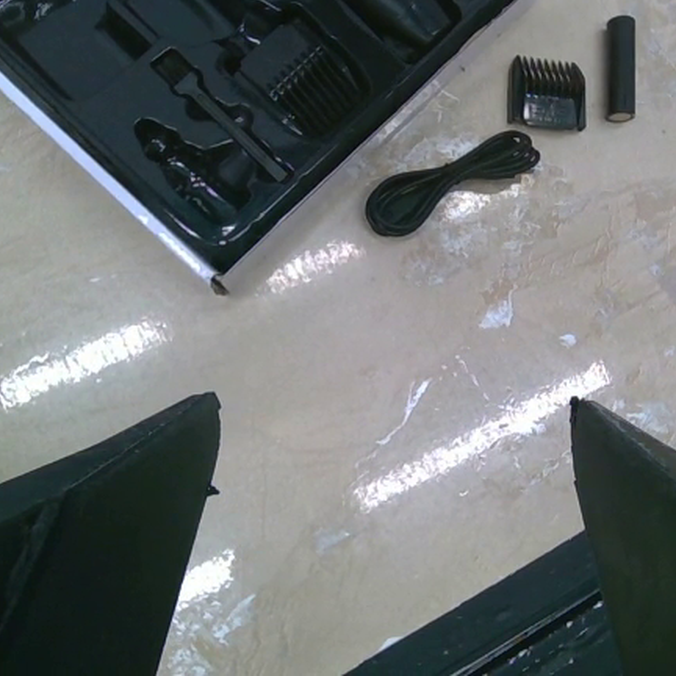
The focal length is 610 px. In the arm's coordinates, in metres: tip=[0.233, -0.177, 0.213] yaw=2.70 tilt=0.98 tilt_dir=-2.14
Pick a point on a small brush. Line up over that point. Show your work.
Small brush: at (171, 64)
Spot straight below the gripper: (339, 391)
Error right in the picture ~ -0.088 m
Error up in the picture ~ 0.156 m
Picture right, in the arm's axes = (cos(yaw), sin(yaw)) = (cos(2.70), sin(2.70)) = (-0.904, 0.427)
Picture up, in the arm's axes = (-sin(yaw), cos(yaw)) = (-0.427, -0.904)
Move = error right * picture right + error up * picture up = -0.088 * (-0.904, 0.427) + 0.156 * (-0.427, -0.904) = (0.013, -0.179) m
Target = tip + move = (0.233, -0.177) + (0.013, -0.179) = (0.246, -0.356) m
Distance to move = sqrt(0.013**2 + (-0.179)**2) = 0.179 m
Lined up to begin with (within 0.02 m)? 0.179 >= 0.02, so no
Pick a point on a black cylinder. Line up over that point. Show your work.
Black cylinder: at (623, 25)
Spot straight below the gripper: (339, 391)
Error right in the picture ~ 0.175 m
Error up in the picture ~ 0.234 m
Picture right, in the arm's axes = (cos(yaw), sin(yaw)) = (cos(2.70), sin(2.70)) = (-0.904, 0.427)
Picture up, in the arm's axes = (-sin(yaw), cos(yaw)) = (-0.427, -0.904)
Move = error right * picture right + error up * picture up = 0.175 * (-0.904, 0.427) + 0.234 * (-0.427, -0.904) = (-0.258, -0.137) m
Target = tip + move = (0.233, -0.177) + (-0.258, -0.137) = (-0.025, -0.314) m
Distance to move = sqrt((-0.258)**2 + (-0.137)**2) = 0.292 m
Lined up to begin with (within 0.02 m)? 0.292 >= 0.02, so no
